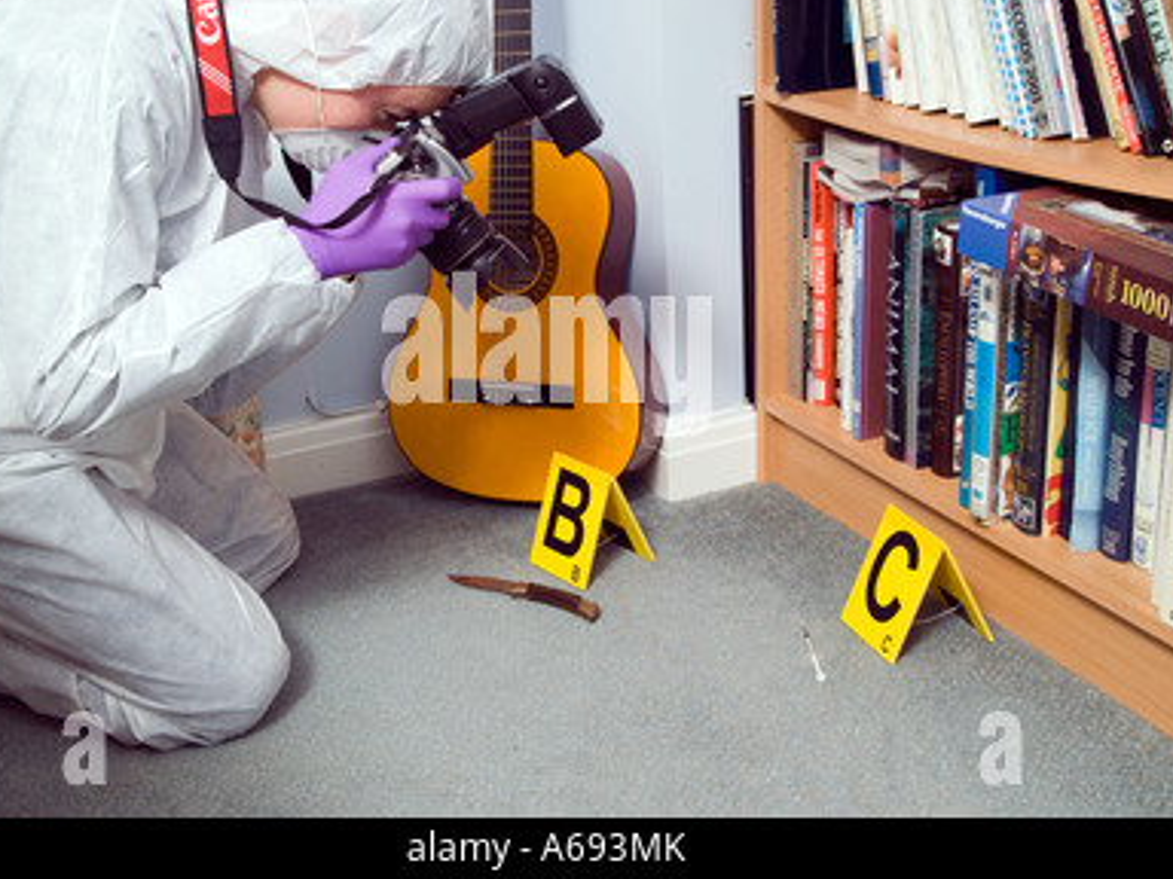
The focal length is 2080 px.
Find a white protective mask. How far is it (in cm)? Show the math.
Location: (322, 141)
Edge pixels: (279, 141), (380, 138)
Size in pixels = sqrt((380 - 279)^2 + (141 - 138)^2) = 101 px
Physical size ≈ 10.7 cm
Distance = focal length * physical size / size in pixels = 2080 * 10.7 / 101 = 220.4 cm
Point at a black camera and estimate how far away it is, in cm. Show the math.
Location: (471, 135)
Edge pixels: (429, 260), (548, 56)
Size in pixels = sqrt((548 - 429)^2 + (260 - 56)^2) = 236 px
Physical size ≈ 25.5 cm
Distance = focal length * physical size / size in pixels = 2080 * 25.5 / 236 = 224.7 cm
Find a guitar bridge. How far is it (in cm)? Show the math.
Location: (514, 395)
Edge pixels: (453, 392), (572, 398)
Size in pixels = sqrt((572 - 453)^2 + (398 - 392)^2) = 119 px
Physical size ≈ 15.3 cm
Distance = focal length * physical size / size in pixels = 2080 * 15.3 / 119 = 267.4 cm
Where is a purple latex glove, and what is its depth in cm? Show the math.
Location: (374, 224)
Edge pixels: (300, 242), (459, 187)
Size in pixels = sqrt((459 - 300)^2 + (242 - 187)^2) = 168 px
Physical size ≈ 17.5 cm
Distance = focal length * physical size / size in pixels = 2080 * 17.5 / 168 = 216.7 cm
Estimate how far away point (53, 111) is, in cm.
202.4
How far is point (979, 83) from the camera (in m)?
2.265
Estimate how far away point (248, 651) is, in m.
2.243
